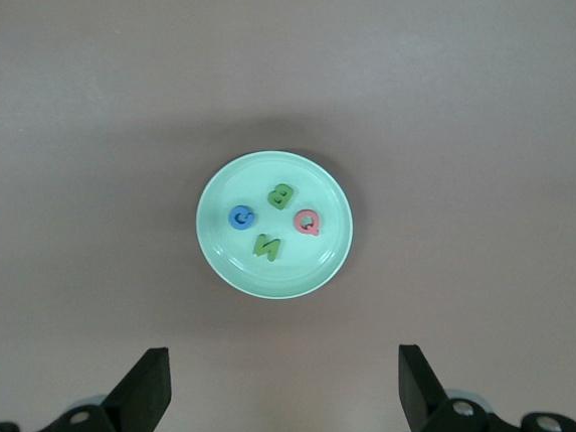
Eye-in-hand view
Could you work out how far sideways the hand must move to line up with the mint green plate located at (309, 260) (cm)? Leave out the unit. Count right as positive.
1.3
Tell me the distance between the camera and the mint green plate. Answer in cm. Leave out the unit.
52.5
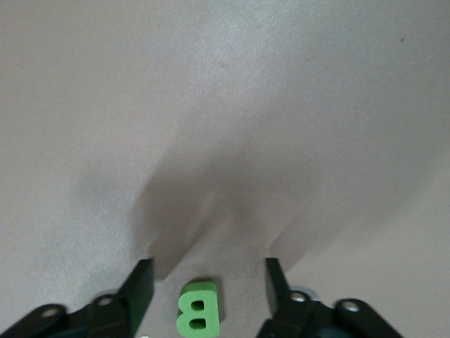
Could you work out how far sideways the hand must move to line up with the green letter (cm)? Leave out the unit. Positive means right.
-0.6
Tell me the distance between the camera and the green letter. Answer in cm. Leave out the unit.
15.9
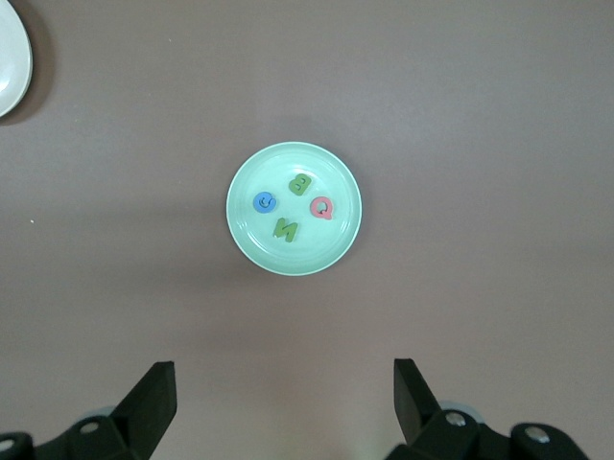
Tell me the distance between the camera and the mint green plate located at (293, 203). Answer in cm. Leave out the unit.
56.5
